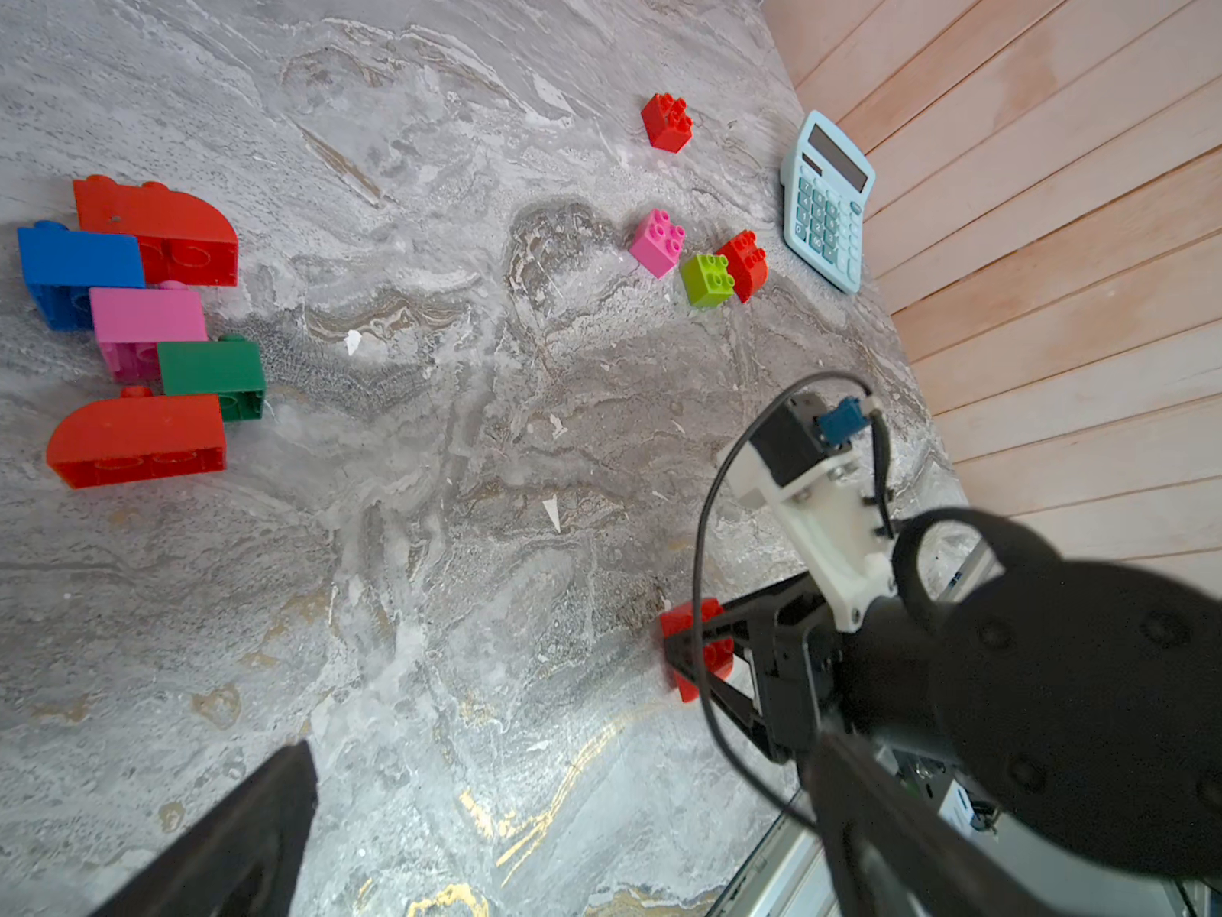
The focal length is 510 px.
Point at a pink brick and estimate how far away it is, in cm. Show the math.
Pixel: (141, 319)
Edge pixels: (144, 289), (156, 378)
Size in the image = √((156 − 144)² + (378 − 289)²) = 90 px
Actual size ≈ 3.2 cm
Distance = focal length × actual size / size in the image = 510 × 3.2 / 90 = 18.1 cm
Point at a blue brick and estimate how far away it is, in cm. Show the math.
Pixel: (69, 262)
Edge pixels: (78, 231), (90, 327)
Size in the image = √((90 − 78)² + (327 − 231)²) = 97 px
Actual size ≈ 3.4 cm
Distance = focal length × actual size / size in the image = 510 × 3.4 / 97 = 17.9 cm
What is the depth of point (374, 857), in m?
0.202
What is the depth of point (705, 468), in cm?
36.2
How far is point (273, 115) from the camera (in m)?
0.259
